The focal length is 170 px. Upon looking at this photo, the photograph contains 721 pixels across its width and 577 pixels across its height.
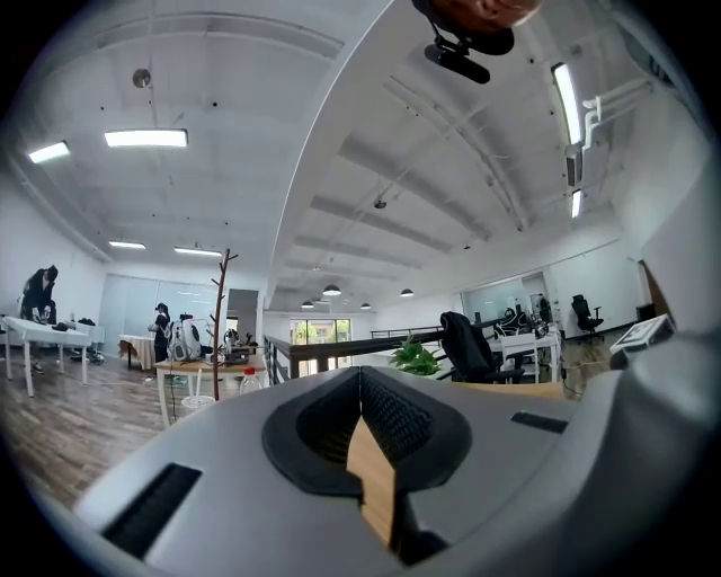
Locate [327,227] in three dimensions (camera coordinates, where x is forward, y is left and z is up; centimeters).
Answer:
(404.2, 78.1, 143.1)

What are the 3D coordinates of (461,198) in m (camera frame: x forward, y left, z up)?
(3.163, -2.239, 1.885)

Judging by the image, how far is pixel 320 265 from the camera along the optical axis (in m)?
5.453

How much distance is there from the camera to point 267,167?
7.239 ft

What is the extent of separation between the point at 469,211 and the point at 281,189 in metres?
4.188

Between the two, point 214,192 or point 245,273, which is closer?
point 214,192

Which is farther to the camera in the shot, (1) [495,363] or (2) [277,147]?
(2) [277,147]

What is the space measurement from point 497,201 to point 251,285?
6653 millimetres

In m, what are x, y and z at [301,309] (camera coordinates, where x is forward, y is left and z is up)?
(6.134, 2.149, -0.915)

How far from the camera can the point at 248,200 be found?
2771 millimetres

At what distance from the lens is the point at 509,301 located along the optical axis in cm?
443.9

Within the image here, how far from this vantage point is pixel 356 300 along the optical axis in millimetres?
6620

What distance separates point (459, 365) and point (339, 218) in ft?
11.969

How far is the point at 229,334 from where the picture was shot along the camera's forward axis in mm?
2995

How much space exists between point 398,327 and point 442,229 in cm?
378.7

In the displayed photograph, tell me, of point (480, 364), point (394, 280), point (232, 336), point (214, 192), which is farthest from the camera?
point (394, 280)

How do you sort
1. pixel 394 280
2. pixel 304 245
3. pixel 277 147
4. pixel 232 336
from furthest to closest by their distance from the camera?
1. pixel 394 280
2. pixel 304 245
3. pixel 232 336
4. pixel 277 147

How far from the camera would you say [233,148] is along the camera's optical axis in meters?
1.738

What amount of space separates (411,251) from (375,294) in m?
2.216

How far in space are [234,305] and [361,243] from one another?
160.49 inches

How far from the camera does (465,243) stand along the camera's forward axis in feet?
17.244

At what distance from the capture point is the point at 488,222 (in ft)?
12.868

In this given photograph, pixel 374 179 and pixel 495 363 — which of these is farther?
pixel 374 179
